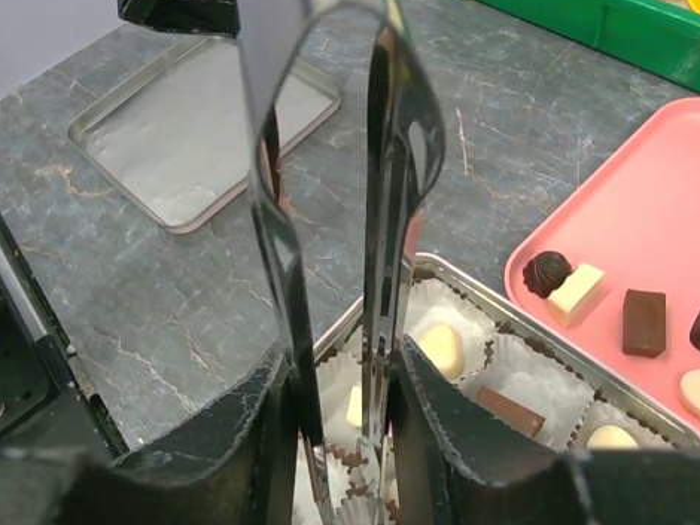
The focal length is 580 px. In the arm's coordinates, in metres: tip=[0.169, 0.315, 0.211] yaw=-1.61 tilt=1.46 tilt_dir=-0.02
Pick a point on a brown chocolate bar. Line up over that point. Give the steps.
Brown chocolate bar: pixel (645, 308)
Where the gripper would land: (412, 506)
Gap right in the picture ≈ 0.139 m
Gap up in the picture ≈ 0.096 m
Picture right, in the arm's axes = (cos(yaw), sin(yaw)) = (cos(-1.61), sin(-1.61)) = (-0.039, -0.999)
Picture up, in the arm's axes = (-sin(yaw), cos(yaw)) = (0.999, -0.039)
Move = gap right × picture right + gap up × picture up = 0.139 × (-0.039, -0.999) + 0.096 × (0.999, -0.039) = (0.090, -0.143) m
Target = tip + move = (0.169, 0.315) + (0.090, -0.143) = (0.259, 0.172) m
Distance to move = √(0.090² + (-0.143)²) = 0.169 m
Lined up before moving (within 0.02 m)? 0.169 ≥ 0.02, so no
